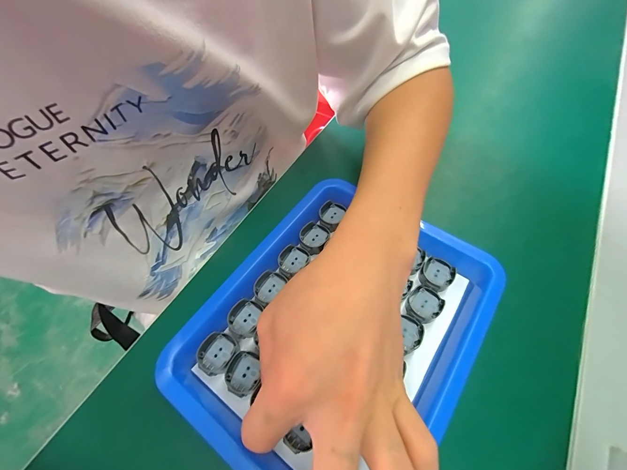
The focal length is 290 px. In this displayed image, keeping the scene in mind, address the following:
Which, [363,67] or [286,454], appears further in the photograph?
[363,67]

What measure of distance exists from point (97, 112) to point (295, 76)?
15.5 cm

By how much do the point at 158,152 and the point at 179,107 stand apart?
3.9cm

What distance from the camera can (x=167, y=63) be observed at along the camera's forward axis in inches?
6.65

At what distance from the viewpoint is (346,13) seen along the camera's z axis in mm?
212

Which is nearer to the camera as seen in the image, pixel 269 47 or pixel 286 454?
pixel 286 454

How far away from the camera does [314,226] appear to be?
0.27m

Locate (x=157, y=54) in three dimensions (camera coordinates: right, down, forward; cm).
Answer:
(-8.9, -10.3, 16.3)

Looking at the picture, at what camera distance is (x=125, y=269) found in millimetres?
215

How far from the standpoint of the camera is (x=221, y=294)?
0.23 metres

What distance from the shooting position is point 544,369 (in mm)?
214

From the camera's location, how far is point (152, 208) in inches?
9.26

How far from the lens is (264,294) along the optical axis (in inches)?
9.12

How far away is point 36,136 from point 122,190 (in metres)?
0.06

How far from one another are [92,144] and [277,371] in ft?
0.57

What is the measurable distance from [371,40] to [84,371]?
3.938 ft

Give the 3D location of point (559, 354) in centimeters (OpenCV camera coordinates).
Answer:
(18.7, 9.1, 21.7)

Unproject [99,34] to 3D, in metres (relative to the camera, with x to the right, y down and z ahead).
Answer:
(-0.107, -0.100, 0.143)

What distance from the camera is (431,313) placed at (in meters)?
0.22

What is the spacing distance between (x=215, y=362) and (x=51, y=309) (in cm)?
119.1

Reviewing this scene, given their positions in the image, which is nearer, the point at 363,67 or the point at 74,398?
the point at 363,67

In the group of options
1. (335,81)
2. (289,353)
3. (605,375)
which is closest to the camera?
(289,353)

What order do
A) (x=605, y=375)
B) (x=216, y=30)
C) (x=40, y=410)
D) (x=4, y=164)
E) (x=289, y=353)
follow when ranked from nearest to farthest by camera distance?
(x=289, y=353) < (x=4, y=164) < (x=216, y=30) < (x=605, y=375) < (x=40, y=410)
